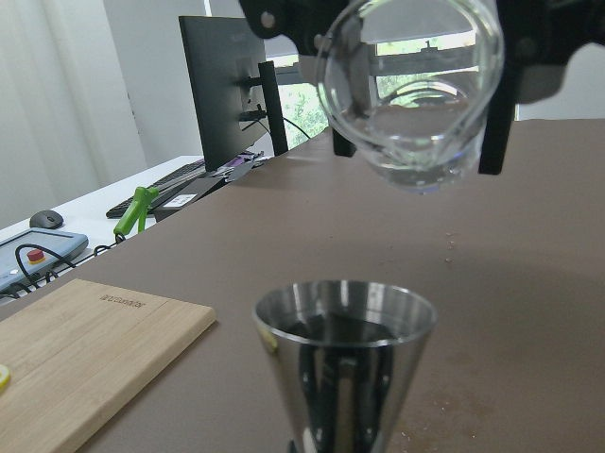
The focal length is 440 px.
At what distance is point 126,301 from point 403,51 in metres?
0.48

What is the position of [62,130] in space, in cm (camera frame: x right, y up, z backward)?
(-131.3, 53.9, -239.8)

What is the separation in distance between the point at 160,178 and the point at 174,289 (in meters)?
0.99

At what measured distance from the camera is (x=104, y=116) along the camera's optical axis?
2.34m

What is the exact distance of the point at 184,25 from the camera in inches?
33.71

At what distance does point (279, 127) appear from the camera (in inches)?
46.29

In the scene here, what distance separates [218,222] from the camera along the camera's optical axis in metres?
0.77

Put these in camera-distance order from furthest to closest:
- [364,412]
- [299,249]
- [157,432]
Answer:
[299,249], [157,432], [364,412]

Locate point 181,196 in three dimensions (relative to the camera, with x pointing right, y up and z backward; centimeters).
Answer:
(-29.0, 7.8, -105.4)

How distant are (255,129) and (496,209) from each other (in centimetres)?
72.9

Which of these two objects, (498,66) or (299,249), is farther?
(299,249)

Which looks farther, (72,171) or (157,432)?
(72,171)

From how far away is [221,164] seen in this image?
3.291 feet

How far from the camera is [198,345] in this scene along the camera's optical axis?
17.79 inches

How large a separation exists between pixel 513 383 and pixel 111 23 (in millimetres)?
2347

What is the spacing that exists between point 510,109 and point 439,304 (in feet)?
1.18

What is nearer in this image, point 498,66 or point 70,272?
point 498,66

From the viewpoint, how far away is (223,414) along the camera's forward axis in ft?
1.19

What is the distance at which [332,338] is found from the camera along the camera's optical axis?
0.427 feet

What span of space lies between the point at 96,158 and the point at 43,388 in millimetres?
2350

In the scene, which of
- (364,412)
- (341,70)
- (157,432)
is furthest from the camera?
(157,432)

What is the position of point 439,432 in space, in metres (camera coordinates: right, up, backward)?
(0.099, -0.149, -0.320)

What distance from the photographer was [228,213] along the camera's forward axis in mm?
803
